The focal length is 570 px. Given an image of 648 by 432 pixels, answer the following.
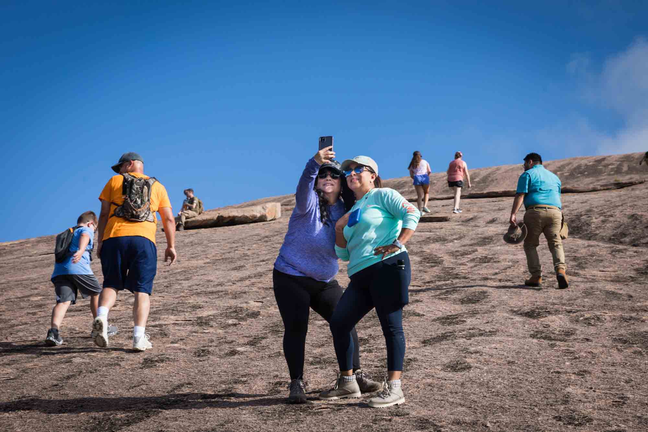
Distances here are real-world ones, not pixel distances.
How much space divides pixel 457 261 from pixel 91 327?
6450mm

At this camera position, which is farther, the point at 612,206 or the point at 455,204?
the point at 455,204

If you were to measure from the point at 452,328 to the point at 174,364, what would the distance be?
298 cm

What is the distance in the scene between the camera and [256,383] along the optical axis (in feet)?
15.6

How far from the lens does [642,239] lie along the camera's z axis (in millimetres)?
10852

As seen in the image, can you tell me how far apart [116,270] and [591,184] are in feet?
62.8

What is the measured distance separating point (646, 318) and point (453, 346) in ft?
7.79

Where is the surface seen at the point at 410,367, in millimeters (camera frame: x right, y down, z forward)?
(745, 1298, 4902)

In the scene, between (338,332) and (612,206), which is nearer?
(338,332)

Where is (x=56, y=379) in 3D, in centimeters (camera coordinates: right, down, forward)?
(-240, 147, 514)

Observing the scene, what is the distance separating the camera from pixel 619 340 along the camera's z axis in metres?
5.45

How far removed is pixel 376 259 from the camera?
12.5 feet

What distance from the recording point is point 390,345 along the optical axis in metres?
3.79

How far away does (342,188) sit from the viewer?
4320 mm

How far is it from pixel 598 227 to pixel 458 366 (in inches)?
347

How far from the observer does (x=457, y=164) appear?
647 inches

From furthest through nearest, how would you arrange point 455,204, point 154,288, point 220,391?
point 455,204
point 154,288
point 220,391

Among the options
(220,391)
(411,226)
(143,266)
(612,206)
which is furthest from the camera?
(612,206)

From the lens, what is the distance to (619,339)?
5.47m

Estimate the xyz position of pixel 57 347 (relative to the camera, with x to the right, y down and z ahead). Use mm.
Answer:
(-3023, 1490, 6488)

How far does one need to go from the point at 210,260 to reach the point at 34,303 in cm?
425

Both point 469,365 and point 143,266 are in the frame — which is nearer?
point 469,365

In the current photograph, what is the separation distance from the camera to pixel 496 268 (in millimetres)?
10023
